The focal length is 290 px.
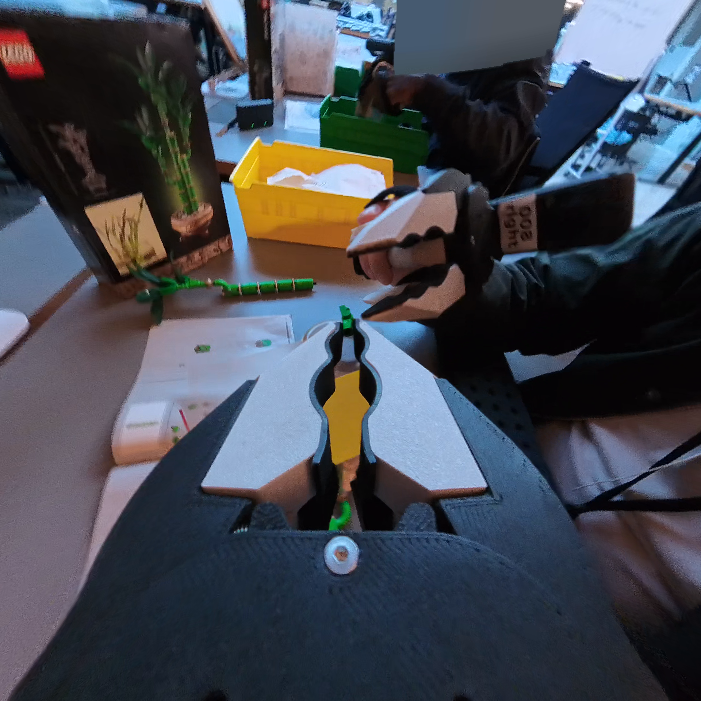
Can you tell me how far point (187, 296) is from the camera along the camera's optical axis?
1.394 ft

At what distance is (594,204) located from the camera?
0.18m

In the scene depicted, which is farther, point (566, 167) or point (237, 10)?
point (566, 167)

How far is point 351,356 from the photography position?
0.39 m

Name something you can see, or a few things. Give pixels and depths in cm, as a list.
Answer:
- green bin (371, 136): 74.6 cm
- tall lego box (106, 151): 31.0 cm
- green bamboo stalk (266, 287): 44.0 cm
- yellow bin (311, 213): 50.1 cm
- open instruction booklet (213, 357): 36.3 cm

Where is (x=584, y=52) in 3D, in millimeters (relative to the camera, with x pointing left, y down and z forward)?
(-2116, -2693, 2657)

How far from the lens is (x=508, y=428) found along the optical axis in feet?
1.08

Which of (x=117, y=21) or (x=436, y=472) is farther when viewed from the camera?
(x=117, y=21)

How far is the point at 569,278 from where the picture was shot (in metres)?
0.37

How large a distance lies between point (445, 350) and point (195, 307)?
35.1cm

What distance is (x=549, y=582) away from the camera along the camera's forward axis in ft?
0.16

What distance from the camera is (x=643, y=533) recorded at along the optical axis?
0.28 m

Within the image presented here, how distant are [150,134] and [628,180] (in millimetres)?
447

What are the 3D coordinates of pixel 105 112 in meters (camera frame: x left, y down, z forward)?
(0.246, -0.239, 0.296)

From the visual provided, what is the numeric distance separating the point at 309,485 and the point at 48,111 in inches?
16.10

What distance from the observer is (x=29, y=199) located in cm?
179.6

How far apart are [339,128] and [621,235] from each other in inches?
30.13
